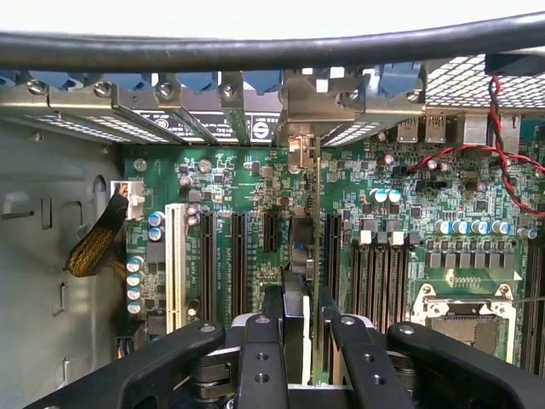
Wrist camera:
**The gpu at pixel (x=296, y=295) or the surface at (x=366, y=236), which one's closer?**
The gpu at pixel (x=296, y=295)

**The motherboard at pixel (x=247, y=183) or the surface at (x=205, y=121), which one's closer?**
The surface at (x=205, y=121)

**The surface at (x=287, y=256) or the surface at (x=229, y=352), which one's closer?**
The surface at (x=229, y=352)

**The surface at (x=163, y=29) or the surface at (x=251, y=266), which one's closer?**
The surface at (x=163, y=29)

**Checking: how far is the surface at (x=283, y=173) from my camera right now?**
22.2 centimetres

